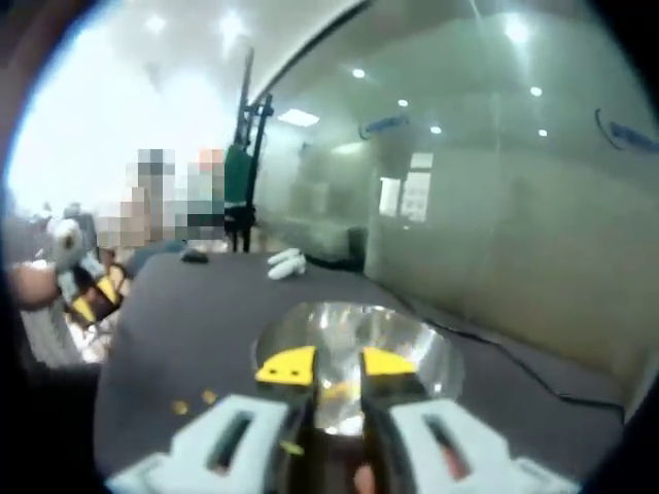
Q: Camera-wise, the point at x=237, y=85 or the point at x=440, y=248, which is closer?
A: The point at x=440, y=248.
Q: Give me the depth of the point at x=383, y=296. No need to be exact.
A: About 561 mm.
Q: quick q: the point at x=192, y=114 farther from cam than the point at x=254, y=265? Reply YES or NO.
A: YES.
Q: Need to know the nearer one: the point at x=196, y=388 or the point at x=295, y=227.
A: The point at x=196, y=388.
